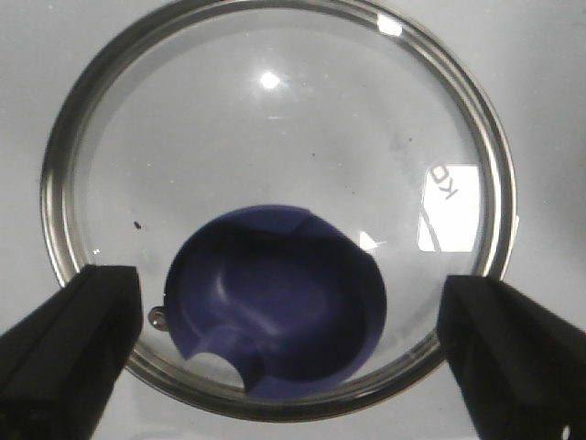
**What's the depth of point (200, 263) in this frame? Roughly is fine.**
5 in.

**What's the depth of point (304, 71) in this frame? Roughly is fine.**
6 in.

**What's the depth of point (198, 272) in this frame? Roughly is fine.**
5 in.

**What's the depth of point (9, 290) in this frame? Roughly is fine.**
7 in.

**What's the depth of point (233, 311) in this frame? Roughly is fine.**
5 in.

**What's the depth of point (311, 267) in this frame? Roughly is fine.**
5 in.

